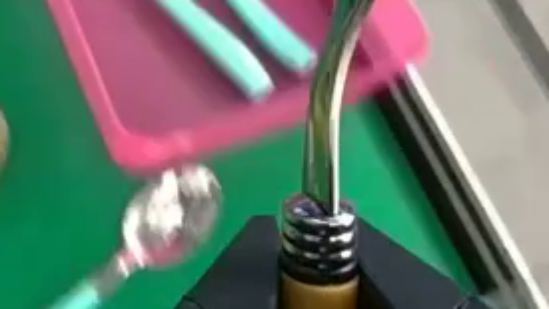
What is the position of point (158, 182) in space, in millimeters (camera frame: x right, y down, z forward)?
(-62, 15, 349)

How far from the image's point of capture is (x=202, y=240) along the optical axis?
0.345m

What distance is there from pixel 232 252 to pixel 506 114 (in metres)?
1.569

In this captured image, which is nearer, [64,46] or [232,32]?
[64,46]

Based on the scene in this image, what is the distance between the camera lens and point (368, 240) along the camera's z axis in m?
0.096

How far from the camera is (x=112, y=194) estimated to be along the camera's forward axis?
0.346 meters

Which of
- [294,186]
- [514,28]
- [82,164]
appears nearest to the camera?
[82,164]

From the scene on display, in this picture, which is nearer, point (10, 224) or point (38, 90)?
point (10, 224)

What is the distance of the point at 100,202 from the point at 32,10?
12.3cm

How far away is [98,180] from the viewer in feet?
1.137

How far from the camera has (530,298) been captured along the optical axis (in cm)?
38.6

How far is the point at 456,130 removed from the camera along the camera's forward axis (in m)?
1.489

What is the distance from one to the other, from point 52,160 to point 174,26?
113mm

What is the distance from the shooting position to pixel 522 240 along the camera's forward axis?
1.432m

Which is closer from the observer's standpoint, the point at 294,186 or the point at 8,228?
the point at 8,228

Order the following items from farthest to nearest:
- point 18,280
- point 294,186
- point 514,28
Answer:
point 514,28 → point 294,186 → point 18,280

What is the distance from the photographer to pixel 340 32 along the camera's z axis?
89 mm

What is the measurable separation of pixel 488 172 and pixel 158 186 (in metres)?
1.252

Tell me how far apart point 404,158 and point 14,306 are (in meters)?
0.241

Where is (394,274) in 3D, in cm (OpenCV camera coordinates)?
(1.5, 1.5, 8.4)

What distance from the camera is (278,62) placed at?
1.339 ft

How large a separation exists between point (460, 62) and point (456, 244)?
1.254m

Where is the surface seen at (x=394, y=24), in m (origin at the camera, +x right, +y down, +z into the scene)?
(0.071, -0.077, 0.387)
